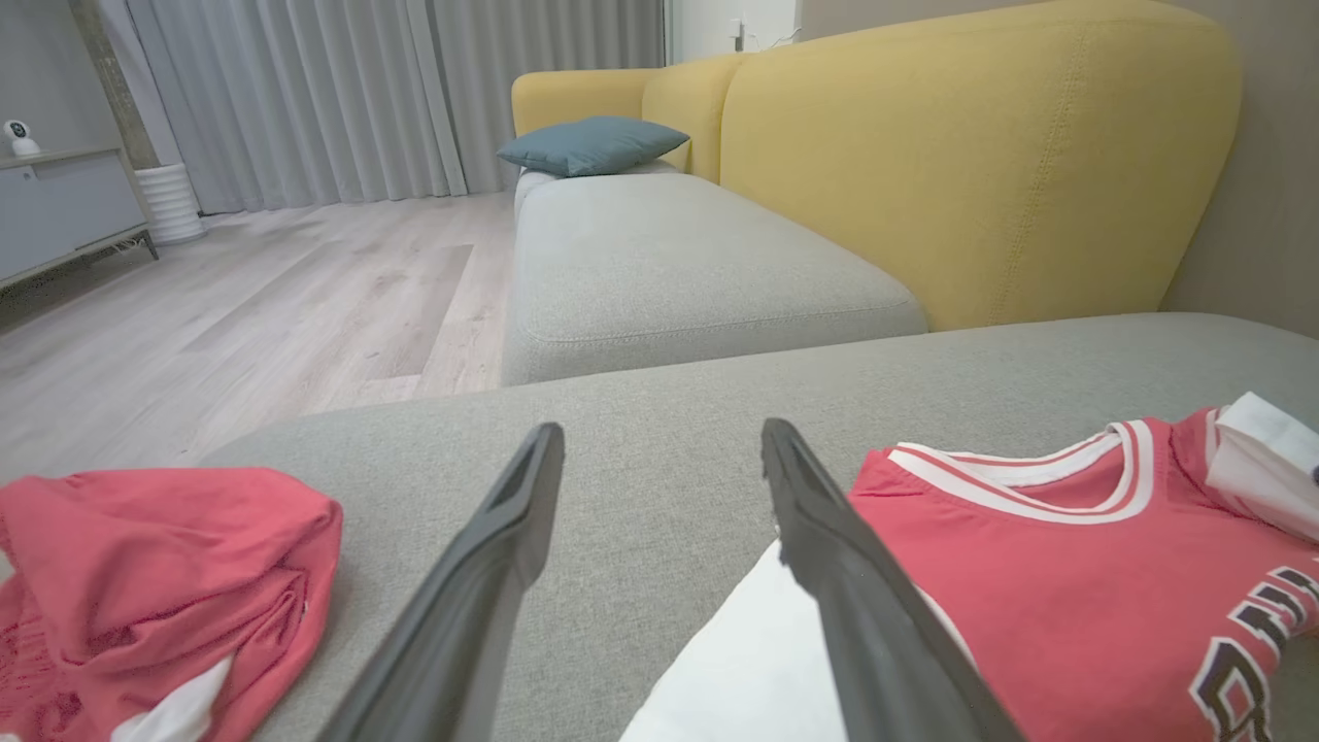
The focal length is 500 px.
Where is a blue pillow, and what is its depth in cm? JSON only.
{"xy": [598, 145], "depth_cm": 154.2}
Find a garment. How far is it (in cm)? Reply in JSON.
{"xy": [171, 560], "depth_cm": 19.3}
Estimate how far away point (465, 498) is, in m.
0.29
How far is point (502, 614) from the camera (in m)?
0.07
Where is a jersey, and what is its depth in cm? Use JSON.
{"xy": [1124, 599], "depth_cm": 17.5}
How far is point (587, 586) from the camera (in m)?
0.23
